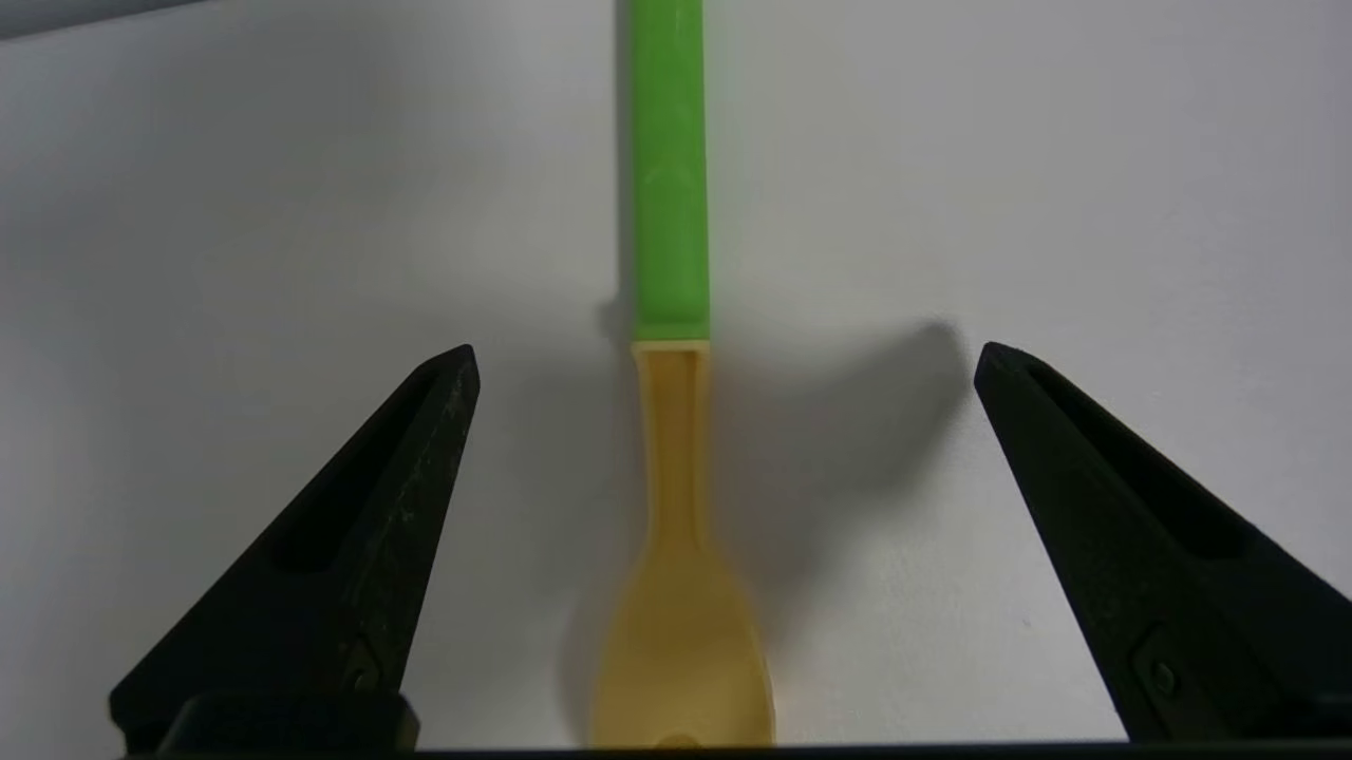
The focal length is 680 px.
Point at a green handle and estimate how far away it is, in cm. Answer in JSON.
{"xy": [688, 267], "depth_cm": 13.8}
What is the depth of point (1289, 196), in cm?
13.6
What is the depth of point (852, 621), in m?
0.145
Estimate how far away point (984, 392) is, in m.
0.120
